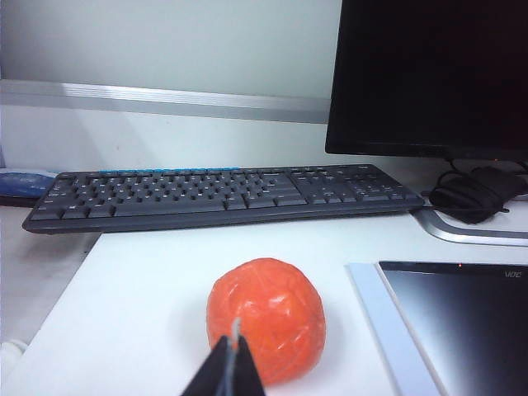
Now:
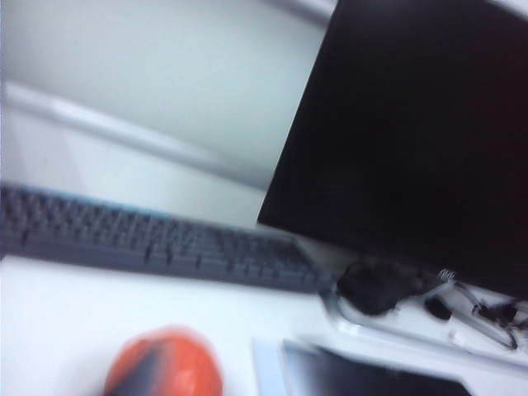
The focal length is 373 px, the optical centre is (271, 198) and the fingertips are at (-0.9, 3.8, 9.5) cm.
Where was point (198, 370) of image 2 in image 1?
[291, 293]
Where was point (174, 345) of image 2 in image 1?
[261, 274]
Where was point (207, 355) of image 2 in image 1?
[298, 279]
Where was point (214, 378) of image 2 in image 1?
[310, 299]
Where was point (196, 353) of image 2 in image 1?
[286, 278]
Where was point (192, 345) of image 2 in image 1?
[280, 271]
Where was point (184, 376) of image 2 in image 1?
[278, 300]
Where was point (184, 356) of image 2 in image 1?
[273, 282]
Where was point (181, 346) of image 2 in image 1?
[268, 274]
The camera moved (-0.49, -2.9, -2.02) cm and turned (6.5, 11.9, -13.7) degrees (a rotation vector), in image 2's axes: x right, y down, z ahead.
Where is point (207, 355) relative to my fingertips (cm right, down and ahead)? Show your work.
Same point in image 1: (298, 279)
Lens distortion: small
Without the rotation = (298, 279) rotated by (-6.5, -11.9, 13.7) degrees = (194, 321)
Parallax in y = 321 - 355 = -34 px
Pixels from centre = 321 - 198 = 123 px
Depth = (focal length * move down - pixels from centre * move ahead) / parallax = (373 * (-2.9) - 123 * (-2.02)) / (-34) = (-1081.7 - (-248.46)) / (-34) = -833.24 / (-34) = 24.5 cm
Right of the camera ~ -4.1 cm
Down from the camera ~ 10.2 cm
From the fingertips = (right, down, depth) - fingertips = (-4.1, 10.2, 24.5) - (-0.9, 3.8, 9.5) = (-3.2, 6.4, 15.0) cm
Between the fingers? no
